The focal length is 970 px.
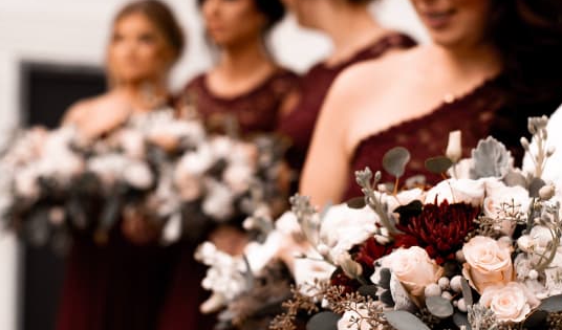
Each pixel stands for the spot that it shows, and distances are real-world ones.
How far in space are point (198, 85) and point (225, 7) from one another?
1.13 ft

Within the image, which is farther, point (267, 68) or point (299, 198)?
point (267, 68)

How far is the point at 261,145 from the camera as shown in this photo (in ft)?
10.4

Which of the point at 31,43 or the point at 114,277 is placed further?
the point at 31,43

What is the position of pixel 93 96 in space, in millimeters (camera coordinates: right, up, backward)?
(-1255, 457, -6518)

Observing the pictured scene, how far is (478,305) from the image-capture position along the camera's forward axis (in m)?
1.19

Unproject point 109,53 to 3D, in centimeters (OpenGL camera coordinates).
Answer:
(-75, 49, -426)

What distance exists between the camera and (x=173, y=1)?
6.62 meters

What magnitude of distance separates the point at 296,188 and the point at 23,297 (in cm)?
352

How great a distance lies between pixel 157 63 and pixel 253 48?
2.26 feet

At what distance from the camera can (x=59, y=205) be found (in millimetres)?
3808

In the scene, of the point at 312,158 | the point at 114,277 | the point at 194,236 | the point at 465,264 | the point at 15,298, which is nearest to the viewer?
the point at 465,264

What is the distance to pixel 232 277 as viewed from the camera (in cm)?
178

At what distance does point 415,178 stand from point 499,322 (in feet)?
1.27

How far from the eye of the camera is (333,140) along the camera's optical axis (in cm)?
207

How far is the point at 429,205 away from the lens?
4.37 ft

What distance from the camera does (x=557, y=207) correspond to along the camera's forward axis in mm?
1254

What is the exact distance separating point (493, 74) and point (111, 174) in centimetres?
190

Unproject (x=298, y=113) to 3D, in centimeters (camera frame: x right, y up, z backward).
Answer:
(5, 16, -302)

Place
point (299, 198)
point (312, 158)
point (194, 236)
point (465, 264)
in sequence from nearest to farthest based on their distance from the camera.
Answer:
point (465, 264) → point (299, 198) → point (312, 158) → point (194, 236)

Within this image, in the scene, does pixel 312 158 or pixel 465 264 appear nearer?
pixel 465 264

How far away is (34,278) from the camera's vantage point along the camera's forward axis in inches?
245

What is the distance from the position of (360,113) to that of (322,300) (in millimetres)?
677
